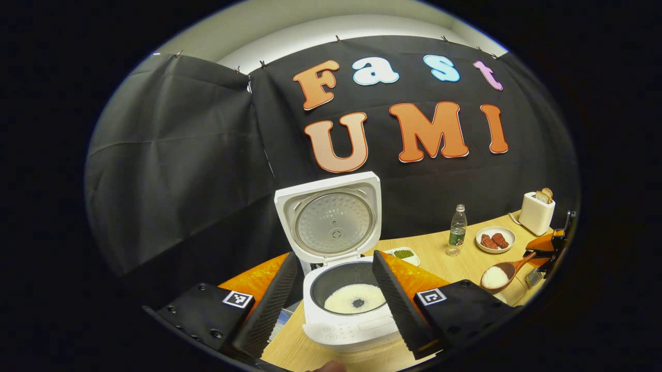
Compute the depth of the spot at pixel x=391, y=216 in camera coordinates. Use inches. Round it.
30 inches
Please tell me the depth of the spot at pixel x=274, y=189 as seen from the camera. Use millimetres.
971 millimetres
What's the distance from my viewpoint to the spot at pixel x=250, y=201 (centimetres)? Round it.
74 centimetres
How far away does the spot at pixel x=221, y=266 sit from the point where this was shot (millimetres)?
483 millimetres
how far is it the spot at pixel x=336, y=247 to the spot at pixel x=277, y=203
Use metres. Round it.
0.20 metres
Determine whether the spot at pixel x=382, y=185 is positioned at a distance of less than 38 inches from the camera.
yep
